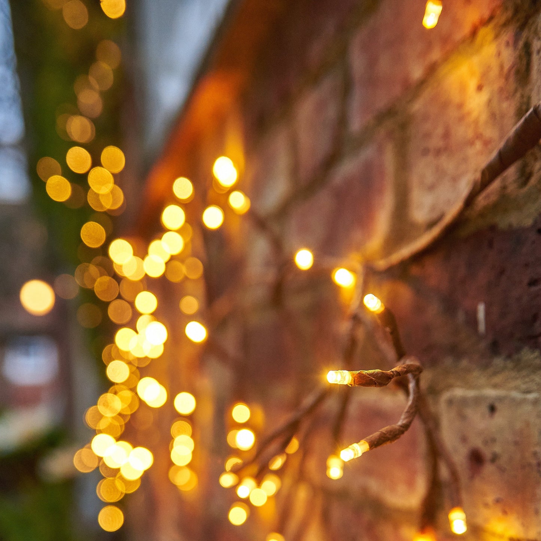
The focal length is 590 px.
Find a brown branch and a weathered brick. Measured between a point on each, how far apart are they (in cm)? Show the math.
Brown branch: at (286, 427), depth ~ 33.0 cm
Weathered brick: at (459, 125), depth ~ 31.9 cm
Offset in the image plane ~ 19.2 cm
Depth offset = 33.0 - 31.9 = 1.1 cm
Distance = sqrt(offset in the image plane**2 + depth offset**2) = sqrt(19.2**2 + 1.1**2) = 19.2 cm
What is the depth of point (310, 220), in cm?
48.1
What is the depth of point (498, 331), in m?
0.292
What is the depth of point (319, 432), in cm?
44.8
